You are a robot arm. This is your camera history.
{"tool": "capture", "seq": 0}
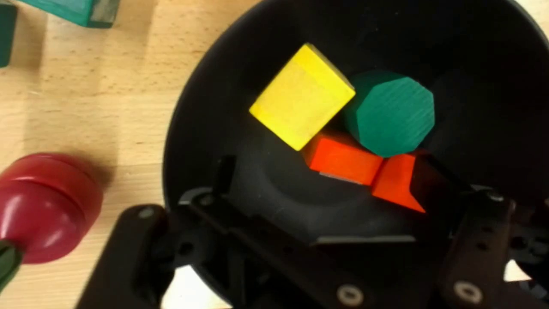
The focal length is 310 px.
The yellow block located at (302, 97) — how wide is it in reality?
4.1 cm

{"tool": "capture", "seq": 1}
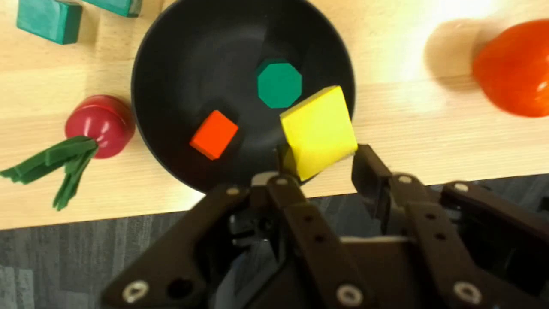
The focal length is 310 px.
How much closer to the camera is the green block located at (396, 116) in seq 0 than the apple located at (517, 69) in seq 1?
9.8 cm

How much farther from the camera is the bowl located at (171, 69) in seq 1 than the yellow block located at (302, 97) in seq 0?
12.2 cm

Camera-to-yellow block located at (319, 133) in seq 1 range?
16.1 cm

